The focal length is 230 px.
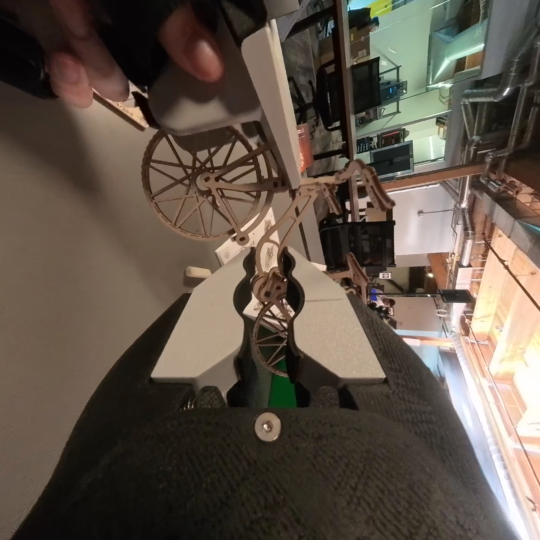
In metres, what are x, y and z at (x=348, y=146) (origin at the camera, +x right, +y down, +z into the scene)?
(0.701, -1.113, 2.036)

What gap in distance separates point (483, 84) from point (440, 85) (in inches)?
39.44

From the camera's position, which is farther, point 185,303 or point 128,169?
point 128,169

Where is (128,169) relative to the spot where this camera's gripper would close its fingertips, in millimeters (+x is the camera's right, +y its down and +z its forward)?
(-105, -61, 14)

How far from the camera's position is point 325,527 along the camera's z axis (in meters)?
0.038

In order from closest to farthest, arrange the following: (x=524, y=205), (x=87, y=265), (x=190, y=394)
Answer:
(x=190, y=394)
(x=87, y=265)
(x=524, y=205)

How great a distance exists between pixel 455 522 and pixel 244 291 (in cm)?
8.5

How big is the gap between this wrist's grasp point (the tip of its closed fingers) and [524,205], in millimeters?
4956

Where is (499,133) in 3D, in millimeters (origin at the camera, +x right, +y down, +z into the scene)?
(3907, -2329, 3864)

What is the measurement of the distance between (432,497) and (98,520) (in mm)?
58

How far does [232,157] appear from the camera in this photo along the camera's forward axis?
282 mm

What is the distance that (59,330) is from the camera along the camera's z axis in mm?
127

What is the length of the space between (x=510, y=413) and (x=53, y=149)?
7.296m

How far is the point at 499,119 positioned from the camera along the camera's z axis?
13.115 feet

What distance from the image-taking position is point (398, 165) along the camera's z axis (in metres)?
1.828

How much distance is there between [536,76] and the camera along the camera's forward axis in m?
3.008

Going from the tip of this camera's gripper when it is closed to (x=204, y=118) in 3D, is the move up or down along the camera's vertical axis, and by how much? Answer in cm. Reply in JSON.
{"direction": "up", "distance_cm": 5.6}

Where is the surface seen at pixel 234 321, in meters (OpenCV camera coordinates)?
(-0.013, 0.019, 0.083)

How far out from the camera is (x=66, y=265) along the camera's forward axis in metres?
0.132

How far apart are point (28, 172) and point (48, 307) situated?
2.82 inches

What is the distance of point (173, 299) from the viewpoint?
0.199 m

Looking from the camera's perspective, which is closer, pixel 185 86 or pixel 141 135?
pixel 185 86

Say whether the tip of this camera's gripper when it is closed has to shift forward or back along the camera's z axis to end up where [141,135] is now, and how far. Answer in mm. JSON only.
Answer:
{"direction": "forward", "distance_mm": 26}

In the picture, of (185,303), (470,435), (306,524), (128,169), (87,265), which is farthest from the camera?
(470,435)

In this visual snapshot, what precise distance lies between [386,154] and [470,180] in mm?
3997

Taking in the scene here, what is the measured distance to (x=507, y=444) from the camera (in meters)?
4.099

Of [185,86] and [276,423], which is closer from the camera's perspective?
[276,423]
